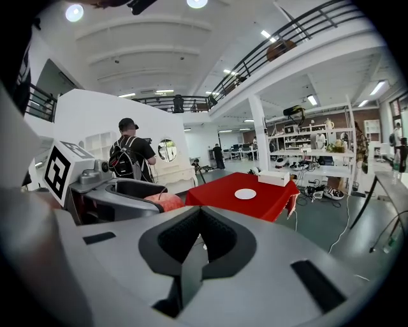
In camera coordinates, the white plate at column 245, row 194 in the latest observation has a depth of 2.2 ft.
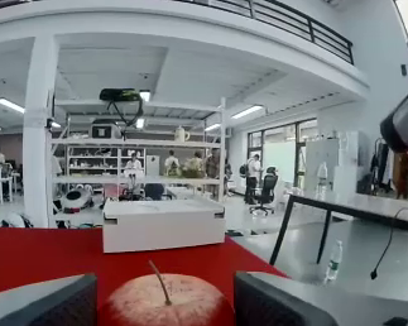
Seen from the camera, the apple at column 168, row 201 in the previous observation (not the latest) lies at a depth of 0.4 ft.
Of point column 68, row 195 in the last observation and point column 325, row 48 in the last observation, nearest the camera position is point column 68, row 195 in the last observation.
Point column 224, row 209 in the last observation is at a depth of 1.3 ft.
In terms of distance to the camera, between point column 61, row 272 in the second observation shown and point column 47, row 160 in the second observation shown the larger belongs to point column 47, row 160 in the second observation shown.
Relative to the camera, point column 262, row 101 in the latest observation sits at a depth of 16.4 ft.
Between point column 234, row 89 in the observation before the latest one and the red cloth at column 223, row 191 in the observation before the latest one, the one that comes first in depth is the red cloth at column 223, row 191 in the observation before the latest one.
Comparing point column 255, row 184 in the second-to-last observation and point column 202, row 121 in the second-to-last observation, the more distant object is point column 202, row 121 in the second-to-last observation.
